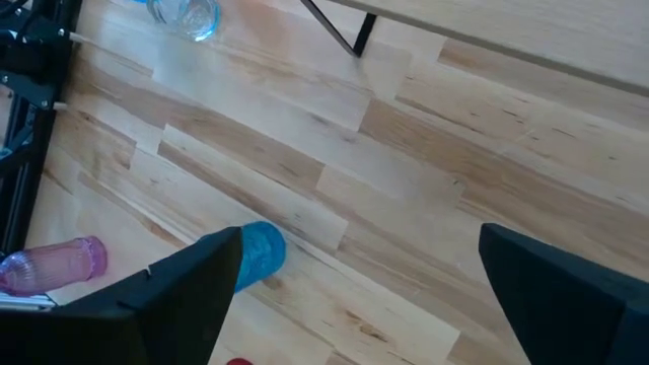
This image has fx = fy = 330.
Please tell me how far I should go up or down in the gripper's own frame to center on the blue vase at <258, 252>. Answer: Down: 127 millimetres.
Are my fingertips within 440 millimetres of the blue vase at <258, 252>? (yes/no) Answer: Yes.
